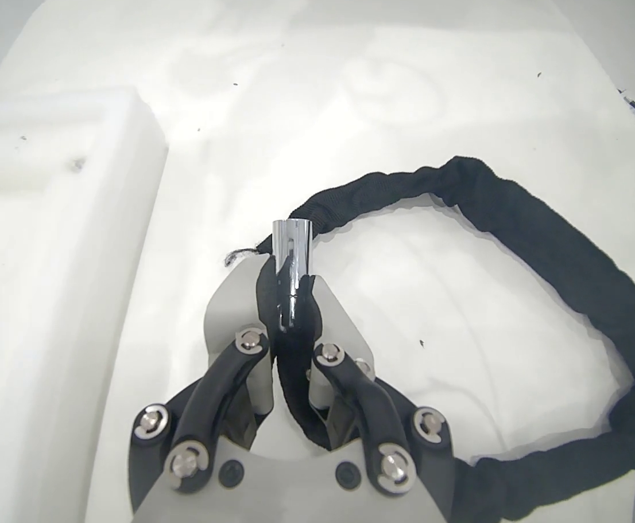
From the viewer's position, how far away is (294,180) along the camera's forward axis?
190 millimetres

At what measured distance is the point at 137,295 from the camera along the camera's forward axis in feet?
0.505

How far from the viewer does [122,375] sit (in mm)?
136

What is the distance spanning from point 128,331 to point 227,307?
3.73 inches

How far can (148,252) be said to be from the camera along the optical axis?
0.165m

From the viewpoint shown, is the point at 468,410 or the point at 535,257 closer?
the point at 468,410

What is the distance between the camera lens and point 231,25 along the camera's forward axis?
0.257 meters

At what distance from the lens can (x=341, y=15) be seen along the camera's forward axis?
0.267 meters

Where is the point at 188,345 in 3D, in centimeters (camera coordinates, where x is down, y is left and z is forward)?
(4.7, 7.2, 14.4)

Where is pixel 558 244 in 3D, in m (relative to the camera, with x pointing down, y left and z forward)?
(-0.010, -0.135, 0.160)

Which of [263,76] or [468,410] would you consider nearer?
[468,410]

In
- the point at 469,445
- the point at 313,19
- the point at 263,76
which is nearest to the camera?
the point at 469,445

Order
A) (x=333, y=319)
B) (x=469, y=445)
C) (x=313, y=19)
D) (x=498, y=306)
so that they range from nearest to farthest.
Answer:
(x=333, y=319) → (x=469, y=445) → (x=498, y=306) → (x=313, y=19)

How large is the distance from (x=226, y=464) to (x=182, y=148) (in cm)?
20.9

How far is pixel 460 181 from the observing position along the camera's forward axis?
179 mm

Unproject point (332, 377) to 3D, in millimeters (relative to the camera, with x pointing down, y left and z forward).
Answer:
(34, -4, 79)

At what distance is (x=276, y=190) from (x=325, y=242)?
50mm

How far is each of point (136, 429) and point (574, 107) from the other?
0.352 m

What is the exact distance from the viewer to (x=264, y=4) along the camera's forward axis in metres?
0.272

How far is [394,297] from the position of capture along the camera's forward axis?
0.161m

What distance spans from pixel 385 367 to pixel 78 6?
19.18 inches

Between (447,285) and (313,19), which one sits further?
(313,19)
